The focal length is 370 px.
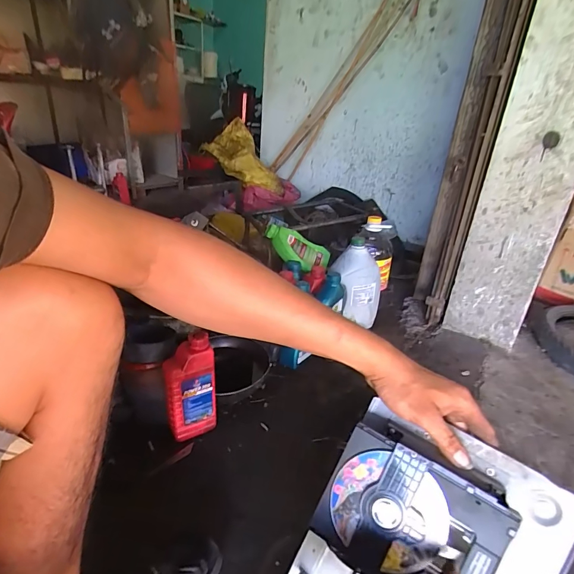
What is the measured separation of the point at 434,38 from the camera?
1.528 meters

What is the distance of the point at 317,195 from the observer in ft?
6.683

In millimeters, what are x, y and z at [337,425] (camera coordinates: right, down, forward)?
(118, 320, 862)

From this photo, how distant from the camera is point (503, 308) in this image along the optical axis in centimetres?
113.3

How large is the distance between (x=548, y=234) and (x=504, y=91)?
0.399 meters

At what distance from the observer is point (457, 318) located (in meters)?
1.243

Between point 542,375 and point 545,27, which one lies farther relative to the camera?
point 542,375

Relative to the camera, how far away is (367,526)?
40.0cm

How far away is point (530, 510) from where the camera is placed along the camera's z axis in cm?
39.6

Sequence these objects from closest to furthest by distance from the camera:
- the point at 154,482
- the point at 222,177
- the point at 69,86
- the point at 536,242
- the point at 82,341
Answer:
the point at 82,341, the point at 154,482, the point at 536,242, the point at 222,177, the point at 69,86

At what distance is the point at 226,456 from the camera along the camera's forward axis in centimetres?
78.8

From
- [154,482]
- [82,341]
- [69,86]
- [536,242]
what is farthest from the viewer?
[69,86]

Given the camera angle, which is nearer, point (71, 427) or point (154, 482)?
point (71, 427)

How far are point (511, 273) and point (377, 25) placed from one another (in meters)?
1.148

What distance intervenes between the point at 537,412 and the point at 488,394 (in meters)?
0.115

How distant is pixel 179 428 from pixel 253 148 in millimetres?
1535

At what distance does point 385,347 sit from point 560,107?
35.88 inches

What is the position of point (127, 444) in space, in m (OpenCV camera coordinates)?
(-0.347, 0.343, 0.810)

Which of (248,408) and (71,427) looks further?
(248,408)

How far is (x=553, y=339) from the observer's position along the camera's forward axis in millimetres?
1233

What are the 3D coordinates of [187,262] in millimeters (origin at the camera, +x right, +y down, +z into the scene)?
(-96, -23, 359)

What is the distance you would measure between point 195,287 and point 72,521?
0.243 meters

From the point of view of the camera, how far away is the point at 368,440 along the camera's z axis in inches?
16.35
